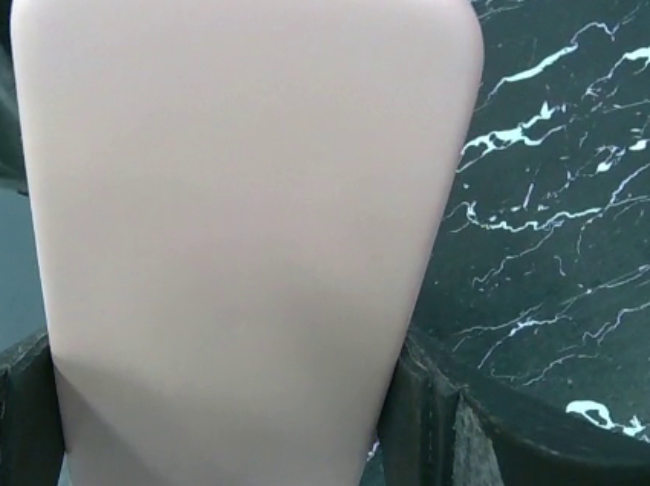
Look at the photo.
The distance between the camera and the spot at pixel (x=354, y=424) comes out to 13cm.
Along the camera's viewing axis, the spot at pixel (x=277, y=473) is 13cm out.
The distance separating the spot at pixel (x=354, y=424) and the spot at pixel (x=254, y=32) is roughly 8cm.
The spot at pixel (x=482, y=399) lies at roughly 9cm from the camera.
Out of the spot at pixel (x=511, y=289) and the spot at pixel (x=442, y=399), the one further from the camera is the spot at pixel (x=511, y=289).
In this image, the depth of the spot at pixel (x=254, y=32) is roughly 8cm.
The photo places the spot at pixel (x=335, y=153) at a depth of 9cm.
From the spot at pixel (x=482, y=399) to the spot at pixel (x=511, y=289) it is 29cm.
